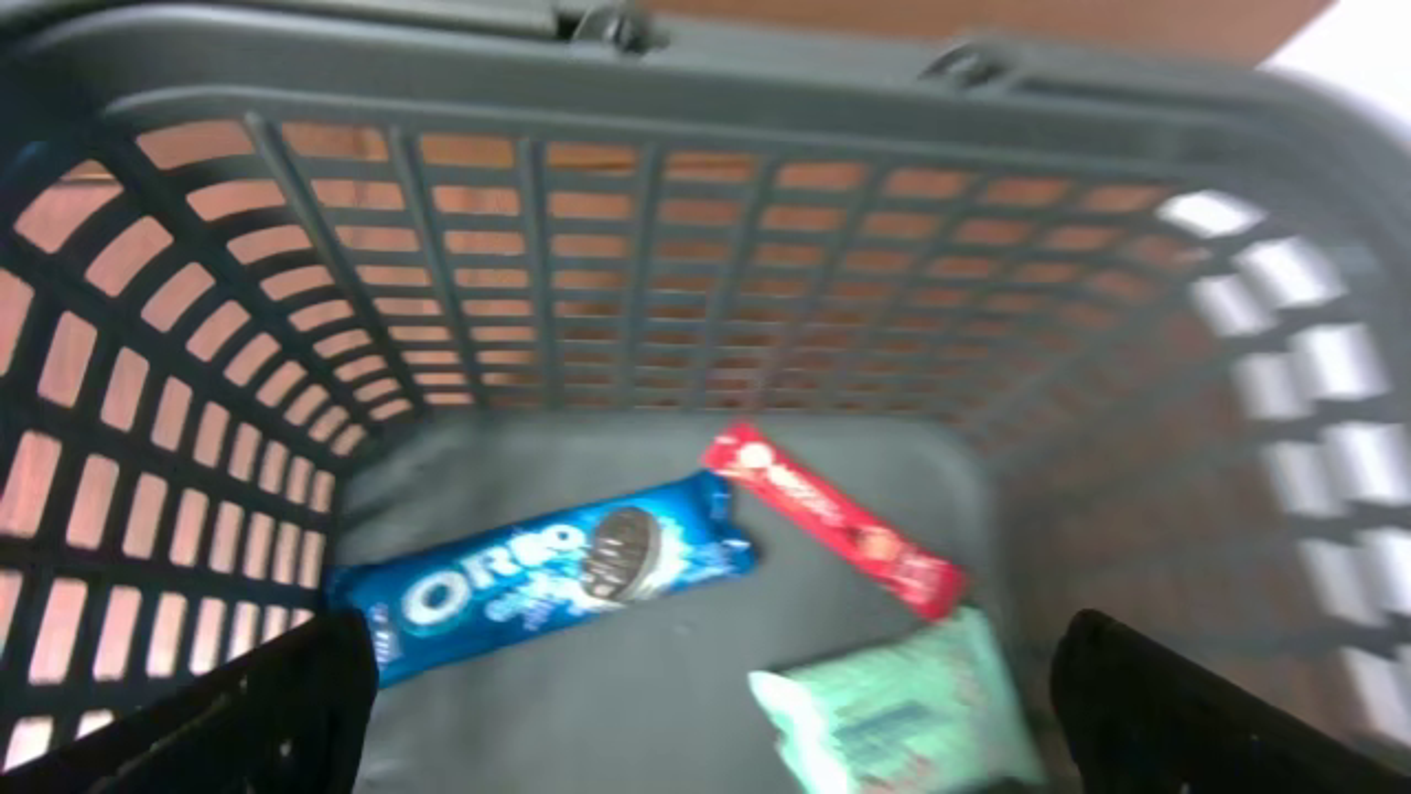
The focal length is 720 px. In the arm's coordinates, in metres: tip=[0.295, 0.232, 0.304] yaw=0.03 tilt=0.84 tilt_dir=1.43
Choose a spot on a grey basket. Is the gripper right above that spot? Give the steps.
Grey basket: at (375, 217)
Spot straight below the gripper: (597, 664)
Gap right in the image ≈ -0.090 m
Gap up in the image ≈ 0.136 m
Image right, in the arm's axes = (cos(yaw), sin(yaw)) = (cos(0.03), sin(0.03)) = (1.000, 0.030)
Image up, in the arm's axes = (-sin(yaw), cos(yaw)) = (-0.030, 1.000)
Move = gap right × image right + gap up × image up = -0.090 × (1.000, 0.030) + 0.136 × (-0.030, 1.000) = (-0.094, 0.133) m
Goal = tip + move = (0.295, 0.232) + (-0.094, 0.133) = (0.201, 0.365) m
Length of the move = √((-0.094)² + 0.133²) = 0.163 m
Lined up (within 0.02 m)? 0.163 ≥ 0.02, so no
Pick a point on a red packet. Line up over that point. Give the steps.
Red packet: at (918, 576)
Spot straight below the gripper: (597, 664)
Gap right in the image ≈ 0.171 m
Gap up in the image ≈ 0.047 m
Image right, in the arm's axes = (cos(yaw), sin(yaw)) = (cos(0.03), sin(0.03)) = (1.000, 0.030)
Image up, in the arm's axes = (-sin(yaw), cos(yaw)) = (-0.030, 1.000)
Move = gap right × image right + gap up × image up = 0.171 × (1.000, 0.030) + 0.047 × (-0.030, 1.000) = (0.170, 0.052) m
Goal = tip + move = (0.295, 0.232) + (0.170, 0.052) = (0.465, 0.284) m
Length of the move = √(0.170² + 0.052²) = 0.178 m
Lined up before moving (within 0.02 m)? 0.178 ≥ 0.02, so no
